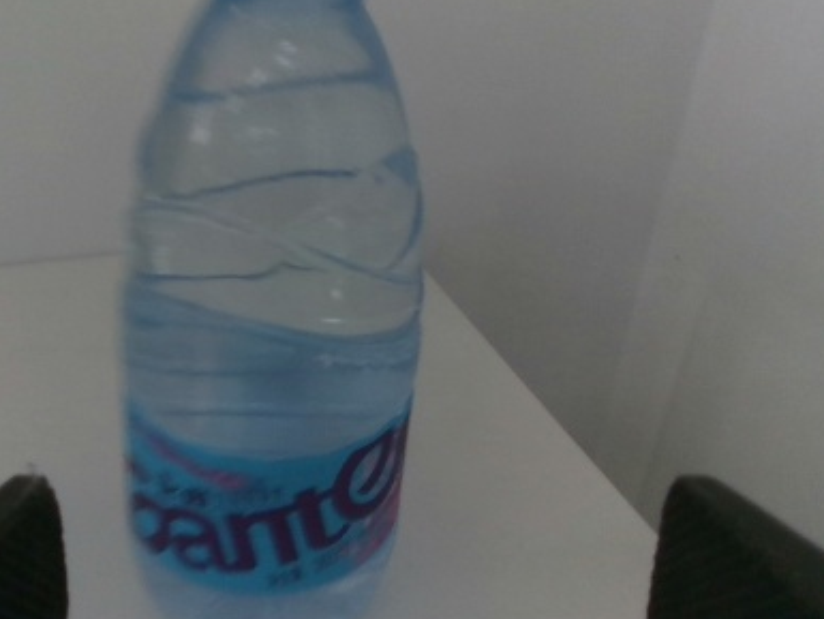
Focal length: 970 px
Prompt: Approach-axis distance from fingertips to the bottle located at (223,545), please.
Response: About 6.6 cm

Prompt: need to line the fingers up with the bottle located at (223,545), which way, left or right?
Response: Left

